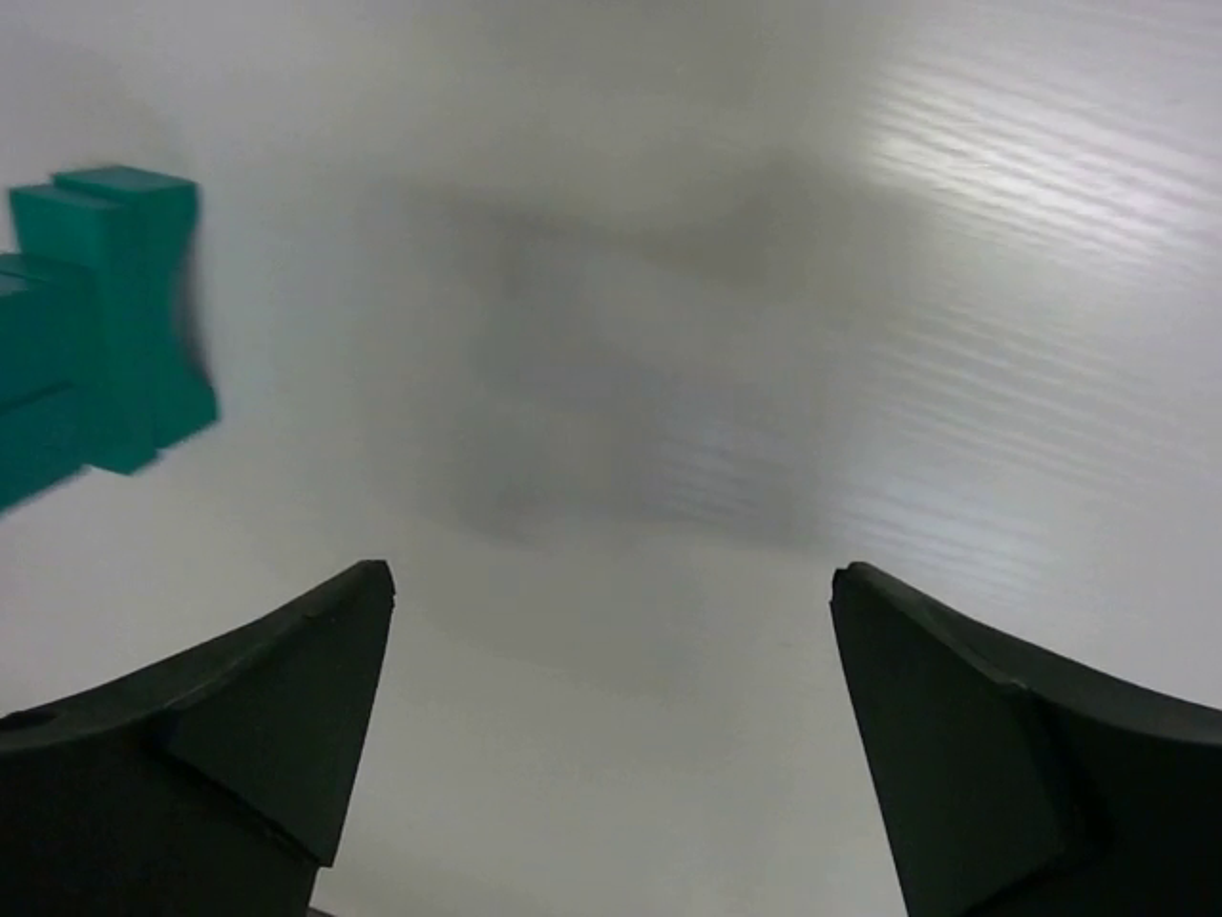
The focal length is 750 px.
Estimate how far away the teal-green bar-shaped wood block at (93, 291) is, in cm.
19.8
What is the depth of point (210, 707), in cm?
8.3
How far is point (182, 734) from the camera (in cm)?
7.8
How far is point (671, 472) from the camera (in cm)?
21.8
